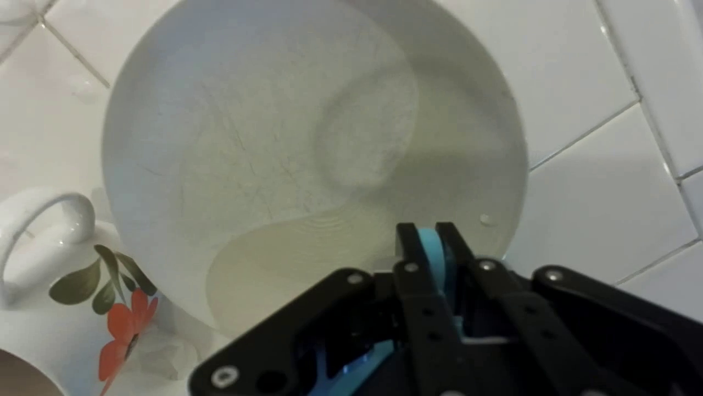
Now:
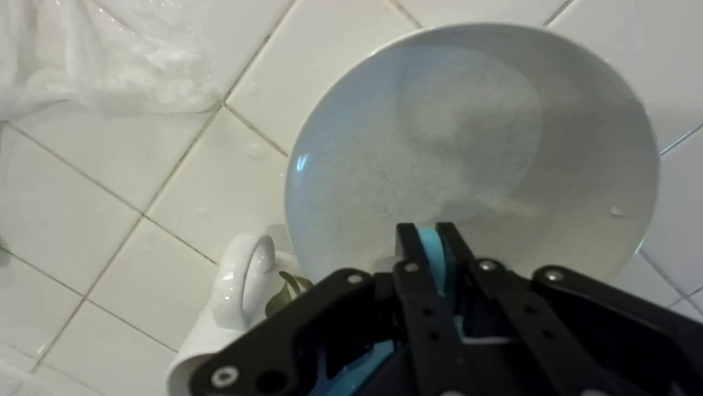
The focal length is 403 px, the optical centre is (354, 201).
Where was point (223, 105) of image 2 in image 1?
[40, 21]
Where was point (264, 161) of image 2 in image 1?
[93, 104]
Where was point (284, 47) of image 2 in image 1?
out of view
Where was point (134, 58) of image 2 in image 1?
out of view
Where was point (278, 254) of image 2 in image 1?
[98, 223]
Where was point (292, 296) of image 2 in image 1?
[104, 274]
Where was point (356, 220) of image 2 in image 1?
[204, 194]
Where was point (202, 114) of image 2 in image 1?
[9, 27]
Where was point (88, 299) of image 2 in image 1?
out of view
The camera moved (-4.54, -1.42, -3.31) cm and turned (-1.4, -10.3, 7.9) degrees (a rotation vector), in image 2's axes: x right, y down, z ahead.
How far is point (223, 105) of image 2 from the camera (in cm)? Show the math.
Same point in image 1: (40, 21)
Lens distortion: small
Corrected for the turn = (40, 21) rotated by (1.4, 10.3, -7.9) degrees = (122, 66)
Parallax in x = 122 - 223 = -101 px
Pixels from centre = 122 - 354 = -232 px
Depth = (focal length * move right - pixels from centre * move ahead) / parallax = (403 * (-4.54) - (-232) * (-3.31)) / (-101) = (-1829.62 - 767.92) / (-101) = -2597.54 / (-101) = 25.7 cm
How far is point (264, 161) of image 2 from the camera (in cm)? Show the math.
Same point in image 1: (93, 104)
Lens distortion: small
Corrected for the turn = (93, 104) rotated by (1.4, 10.3, -7.9) degrees = (175, 132)
Parallax in x = 175 - 264 = -89 px
Pixels from centre = 175 - 354 = -179 px
Depth = (focal length * move right - pixels from centre * move ahead) / parallax = (403 * (-4.54) - (-179) * (-3.31)) / (-89) = (-1829.62 - 592.49) / (-89) = -2422.11 / (-89) = 27.2 cm
